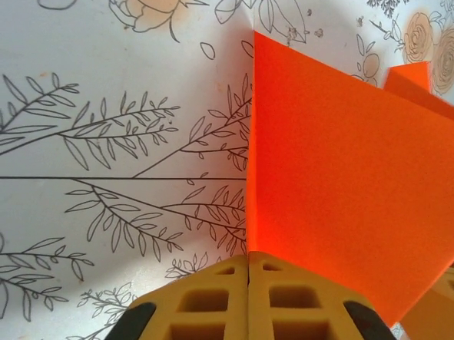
tool-frame move to the orange wing at [346, 187] (mm; positive means right and up and forward) ... (33, 18, 18)
